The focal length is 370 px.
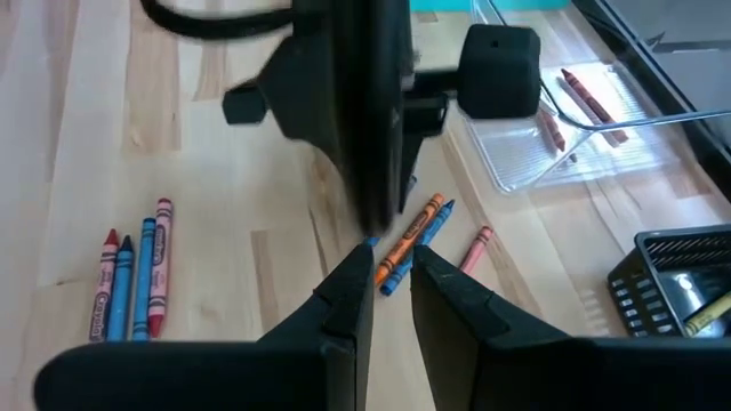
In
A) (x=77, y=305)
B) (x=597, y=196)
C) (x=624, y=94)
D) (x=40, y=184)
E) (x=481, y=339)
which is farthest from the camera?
(x=624, y=94)

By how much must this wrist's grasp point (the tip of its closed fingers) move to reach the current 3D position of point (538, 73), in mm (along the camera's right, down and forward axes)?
(73, -81, 68)

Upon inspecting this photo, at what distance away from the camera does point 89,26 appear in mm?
338

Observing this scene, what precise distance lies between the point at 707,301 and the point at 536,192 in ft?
0.46

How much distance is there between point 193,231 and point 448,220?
0.18 m

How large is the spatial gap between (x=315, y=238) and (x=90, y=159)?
179mm

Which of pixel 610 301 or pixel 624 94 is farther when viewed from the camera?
pixel 624 94

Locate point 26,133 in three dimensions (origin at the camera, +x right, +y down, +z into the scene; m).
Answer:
(-0.254, -0.054, 0.279)

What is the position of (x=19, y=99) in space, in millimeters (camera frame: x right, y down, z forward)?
(-272, -83, 292)

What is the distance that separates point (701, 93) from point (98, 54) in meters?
0.57

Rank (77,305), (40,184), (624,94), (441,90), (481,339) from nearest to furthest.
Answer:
(481,339) → (441,90) → (77,305) → (40,184) → (624,94)

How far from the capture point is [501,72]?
175mm

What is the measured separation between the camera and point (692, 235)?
23.8 centimetres

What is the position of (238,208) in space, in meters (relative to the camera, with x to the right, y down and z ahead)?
(-0.090, 0.003, 0.269)

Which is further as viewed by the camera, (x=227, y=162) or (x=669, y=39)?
(x=669, y=39)

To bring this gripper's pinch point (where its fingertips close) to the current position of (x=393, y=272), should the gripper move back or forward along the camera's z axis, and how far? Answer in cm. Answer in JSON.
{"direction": "forward", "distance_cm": 14.4}

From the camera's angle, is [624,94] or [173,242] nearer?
[173,242]

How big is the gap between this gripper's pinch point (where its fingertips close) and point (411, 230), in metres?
0.16

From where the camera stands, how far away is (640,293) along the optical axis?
0.778 ft

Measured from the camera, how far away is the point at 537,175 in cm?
31.4

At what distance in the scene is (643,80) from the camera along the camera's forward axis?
0.38 m

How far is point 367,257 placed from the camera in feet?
0.32

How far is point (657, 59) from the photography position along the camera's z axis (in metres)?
0.38

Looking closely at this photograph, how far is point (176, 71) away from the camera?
0.33m

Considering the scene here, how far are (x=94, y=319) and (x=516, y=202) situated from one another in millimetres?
301

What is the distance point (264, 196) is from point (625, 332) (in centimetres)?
27.4

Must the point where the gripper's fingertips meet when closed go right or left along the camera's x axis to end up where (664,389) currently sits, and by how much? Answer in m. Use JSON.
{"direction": "right", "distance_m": 0.019}
